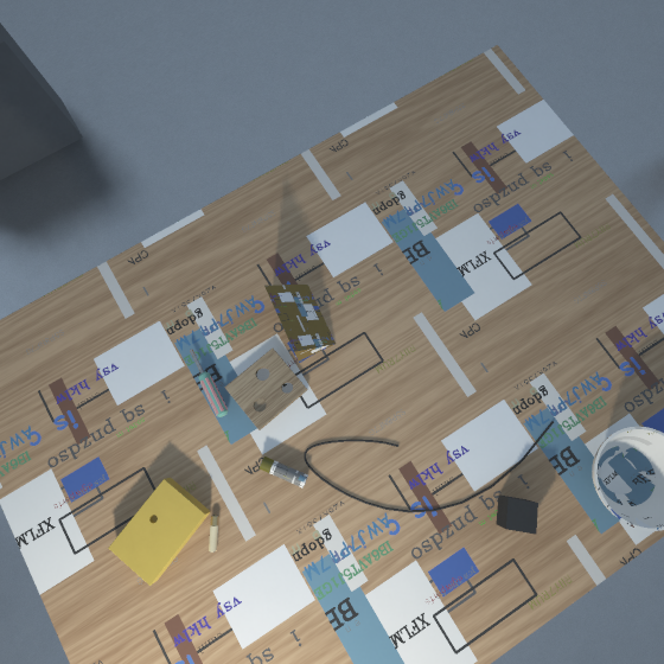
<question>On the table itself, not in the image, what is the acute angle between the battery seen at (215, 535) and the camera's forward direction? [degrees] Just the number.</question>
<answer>3</answer>
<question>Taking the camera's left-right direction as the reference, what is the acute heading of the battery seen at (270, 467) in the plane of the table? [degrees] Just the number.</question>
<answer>23</answer>
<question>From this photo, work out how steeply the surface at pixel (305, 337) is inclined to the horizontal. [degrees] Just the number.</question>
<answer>50</answer>
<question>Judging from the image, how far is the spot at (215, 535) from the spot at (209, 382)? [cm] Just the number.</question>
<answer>20</answer>
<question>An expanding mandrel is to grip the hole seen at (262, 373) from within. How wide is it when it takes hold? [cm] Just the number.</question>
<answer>2</answer>
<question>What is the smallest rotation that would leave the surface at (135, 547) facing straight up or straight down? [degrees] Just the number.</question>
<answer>0</answer>
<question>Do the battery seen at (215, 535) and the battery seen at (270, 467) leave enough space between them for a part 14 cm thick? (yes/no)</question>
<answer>No</answer>
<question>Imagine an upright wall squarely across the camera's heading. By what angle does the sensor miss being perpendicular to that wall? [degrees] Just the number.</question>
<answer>13</answer>
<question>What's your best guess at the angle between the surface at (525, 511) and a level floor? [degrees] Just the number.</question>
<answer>0</answer>
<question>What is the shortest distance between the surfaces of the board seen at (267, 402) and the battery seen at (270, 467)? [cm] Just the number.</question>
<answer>4</answer>
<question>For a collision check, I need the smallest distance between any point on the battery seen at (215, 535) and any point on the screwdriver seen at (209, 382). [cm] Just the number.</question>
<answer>13</answer>
